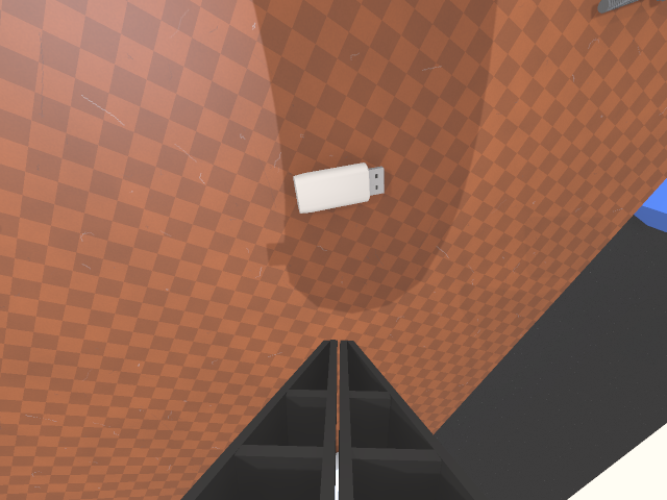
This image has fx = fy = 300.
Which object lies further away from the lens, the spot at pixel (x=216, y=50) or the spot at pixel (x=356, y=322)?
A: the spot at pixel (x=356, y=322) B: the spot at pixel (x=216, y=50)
A

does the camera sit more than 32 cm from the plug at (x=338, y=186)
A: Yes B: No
B

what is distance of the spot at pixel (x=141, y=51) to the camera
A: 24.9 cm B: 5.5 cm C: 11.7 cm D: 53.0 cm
C

